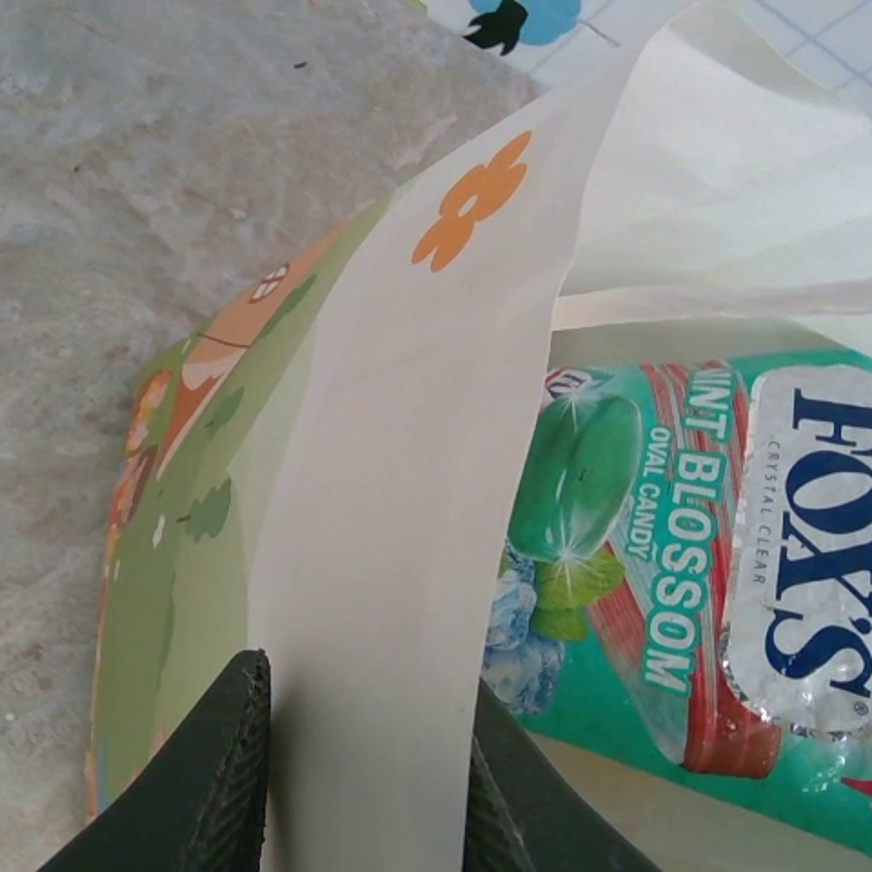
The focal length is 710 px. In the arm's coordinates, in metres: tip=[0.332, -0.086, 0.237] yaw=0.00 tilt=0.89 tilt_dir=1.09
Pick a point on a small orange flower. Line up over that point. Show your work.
Small orange flower: pixel (491, 182)
Spot straight below the gripper: (347, 684)
Offset right in the picture ≈ 0.016 m
Offset up in the picture ≈ 0.072 m
Picture right, in the arm's axes = (cos(yaw), sin(yaw)) = (cos(0.00), sin(0.00)) = (1.000, 0.000)
Picture up, in the arm's axes = (-sin(yaw), cos(yaw)) = (0.000, 1.000)
Move = offset right * picture right + offset up * picture up = 0.016 * (1.000, 0.000) + 0.072 * (0.000, 1.000) = (0.016, 0.072) m
New position = tip + move = (0.332, -0.086) + (0.016, 0.072) = (0.348, -0.014) m
Length of the move = sqrt(0.016^2 + 0.072^2) = 0.074 m
Lined up before moving (within 0.02 m)? 0.074 >= 0.02, so no
